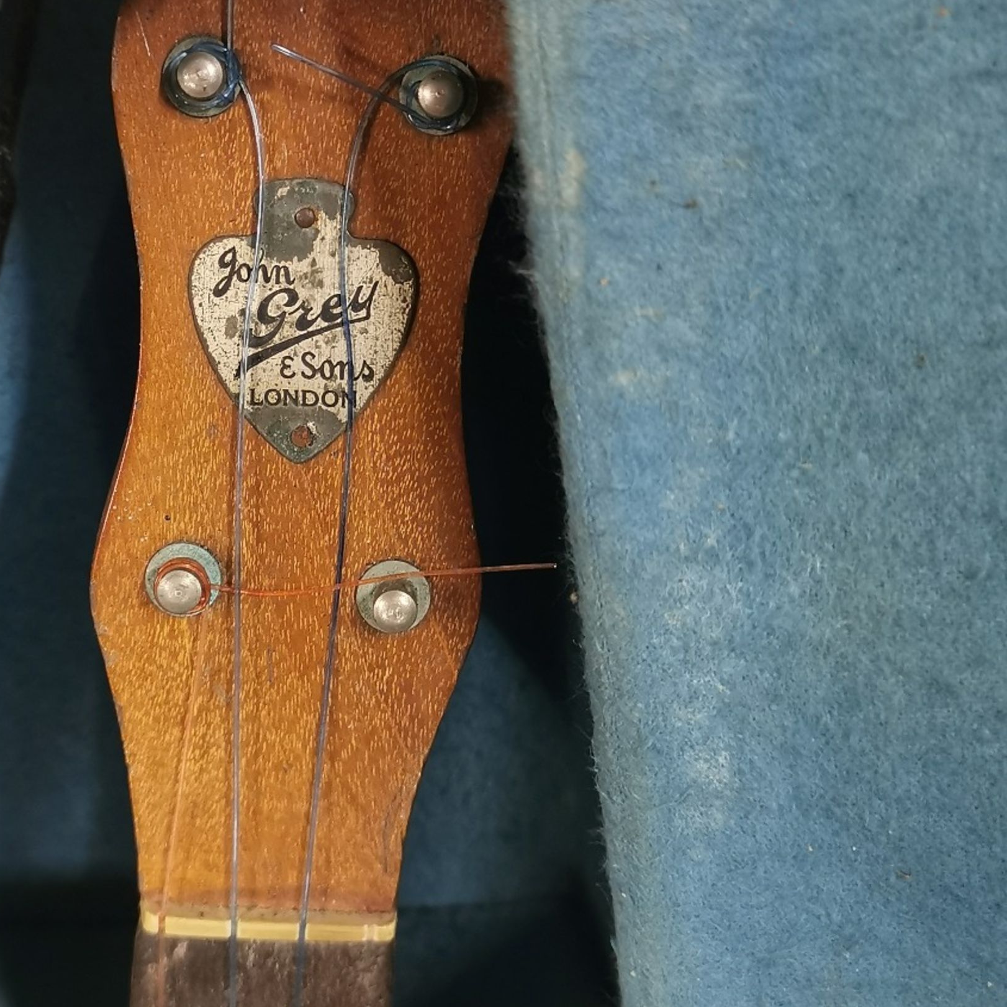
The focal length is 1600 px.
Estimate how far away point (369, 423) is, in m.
0.207
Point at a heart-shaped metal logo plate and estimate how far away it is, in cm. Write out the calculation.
Position in the image: (303, 314)
Opposite edges: (300, 460), (303, 178)
Size in pixels = sqrt((303 - 300)**2 + (460 - 178)**2) = 282 px
Actual size ~ 3.6 cm
Depth = focal length * actual size / size in pixels = 1600 * 3.6 / 282 = 20.4 cm
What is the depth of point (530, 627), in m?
0.263
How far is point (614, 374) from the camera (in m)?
0.170
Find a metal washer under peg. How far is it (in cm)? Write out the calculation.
Position in the image: (202, 77)
Opposite edges: (195, 36), (206, 118)
Size in pixels = sqrt((206 - 195)**2 + (118 - 36)**2) = 83 px
Actual size ~ 1.0 cm
Depth = focal length * actual size / size in pixels = 1600 * 1.0 / 83 = 19.3 cm
